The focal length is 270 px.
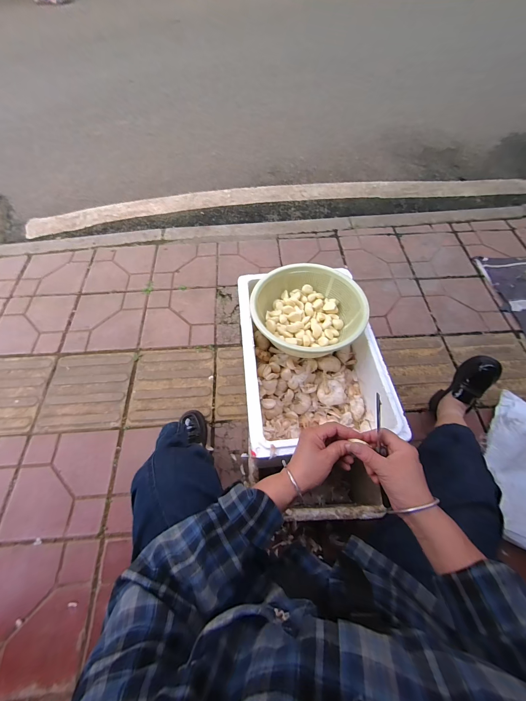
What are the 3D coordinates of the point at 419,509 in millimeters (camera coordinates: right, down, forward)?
(198, 200, 335)

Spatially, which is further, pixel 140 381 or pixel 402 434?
pixel 140 381

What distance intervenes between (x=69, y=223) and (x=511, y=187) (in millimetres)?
2674

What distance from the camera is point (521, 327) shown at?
114.0 cm

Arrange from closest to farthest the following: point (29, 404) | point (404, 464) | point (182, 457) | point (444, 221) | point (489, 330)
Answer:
1. point (404, 464)
2. point (182, 457)
3. point (29, 404)
4. point (489, 330)
5. point (444, 221)

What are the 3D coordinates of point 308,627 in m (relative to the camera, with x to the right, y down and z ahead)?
(0.040, 0.242, 0.232)

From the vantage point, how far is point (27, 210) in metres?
1.594

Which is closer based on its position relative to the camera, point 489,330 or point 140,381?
point 140,381

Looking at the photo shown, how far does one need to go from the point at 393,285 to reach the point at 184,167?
148.6 centimetres

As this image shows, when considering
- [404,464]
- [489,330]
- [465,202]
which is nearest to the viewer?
[404,464]

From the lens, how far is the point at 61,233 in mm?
1464

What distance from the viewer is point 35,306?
1.151m

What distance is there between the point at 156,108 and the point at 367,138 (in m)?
1.565

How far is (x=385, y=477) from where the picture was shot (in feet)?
1.172

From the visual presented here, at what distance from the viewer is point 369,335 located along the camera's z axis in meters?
0.590

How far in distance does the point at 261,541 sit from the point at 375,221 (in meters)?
1.565

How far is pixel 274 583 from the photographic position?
367mm

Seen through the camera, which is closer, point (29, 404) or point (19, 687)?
point (19, 687)

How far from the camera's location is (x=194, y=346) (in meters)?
1.050

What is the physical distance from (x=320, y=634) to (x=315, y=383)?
44.2 centimetres

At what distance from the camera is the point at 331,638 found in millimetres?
219

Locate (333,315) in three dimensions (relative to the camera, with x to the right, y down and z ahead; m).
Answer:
(0.178, -0.088, 0.671)

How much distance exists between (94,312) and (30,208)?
1084 millimetres
